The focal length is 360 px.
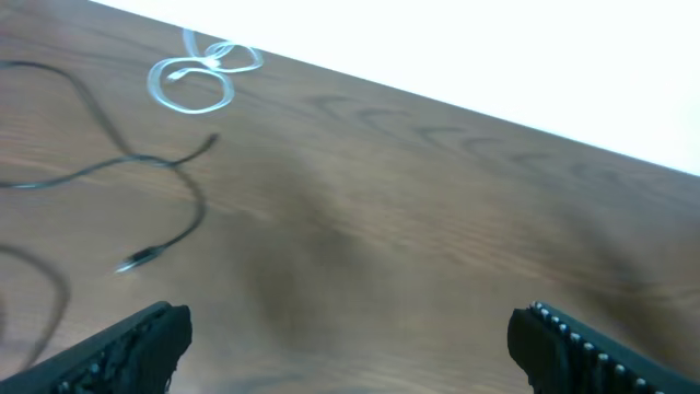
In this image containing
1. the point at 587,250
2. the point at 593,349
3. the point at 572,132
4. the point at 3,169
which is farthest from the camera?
the point at 572,132

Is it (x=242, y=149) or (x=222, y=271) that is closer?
(x=222, y=271)

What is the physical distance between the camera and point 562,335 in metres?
0.081

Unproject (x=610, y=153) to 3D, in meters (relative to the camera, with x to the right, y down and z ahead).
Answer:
(0.565, -0.096, 0.770)

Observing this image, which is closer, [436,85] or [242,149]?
[242,149]

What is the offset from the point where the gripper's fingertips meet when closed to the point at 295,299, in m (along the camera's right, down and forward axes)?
(-0.069, 0.092, 0.343)

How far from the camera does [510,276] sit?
536mm

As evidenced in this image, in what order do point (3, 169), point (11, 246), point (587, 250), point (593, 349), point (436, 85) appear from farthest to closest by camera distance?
point (436, 85)
point (587, 250)
point (3, 169)
point (11, 246)
point (593, 349)

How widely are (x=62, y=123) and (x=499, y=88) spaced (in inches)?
28.15

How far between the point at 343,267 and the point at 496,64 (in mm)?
461

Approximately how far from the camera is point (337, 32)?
0.622 metres

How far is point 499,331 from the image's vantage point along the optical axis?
0.485 m

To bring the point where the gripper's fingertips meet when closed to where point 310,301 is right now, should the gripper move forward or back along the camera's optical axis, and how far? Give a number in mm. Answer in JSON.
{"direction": "forward", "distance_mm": 346}

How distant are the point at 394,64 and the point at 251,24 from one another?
26.6 cm

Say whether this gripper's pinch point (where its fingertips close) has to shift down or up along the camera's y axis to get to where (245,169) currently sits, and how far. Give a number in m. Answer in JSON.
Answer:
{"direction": "up", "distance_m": 0.075}

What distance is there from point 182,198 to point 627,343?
67.4 centimetres

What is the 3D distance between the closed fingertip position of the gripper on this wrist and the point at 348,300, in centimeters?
37.2

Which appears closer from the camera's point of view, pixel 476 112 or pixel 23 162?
pixel 23 162

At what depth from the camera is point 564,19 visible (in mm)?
564

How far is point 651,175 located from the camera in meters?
0.768

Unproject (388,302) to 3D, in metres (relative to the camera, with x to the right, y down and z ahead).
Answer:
(0.047, 0.138, 0.467)

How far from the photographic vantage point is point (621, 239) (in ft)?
2.096

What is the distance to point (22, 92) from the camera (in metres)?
0.491

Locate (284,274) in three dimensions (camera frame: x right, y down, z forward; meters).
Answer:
(-0.086, 0.097, 0.451)

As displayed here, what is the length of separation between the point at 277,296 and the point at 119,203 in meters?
0.232

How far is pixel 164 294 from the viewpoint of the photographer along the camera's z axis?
403 millimetres

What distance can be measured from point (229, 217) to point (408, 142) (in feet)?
1.082
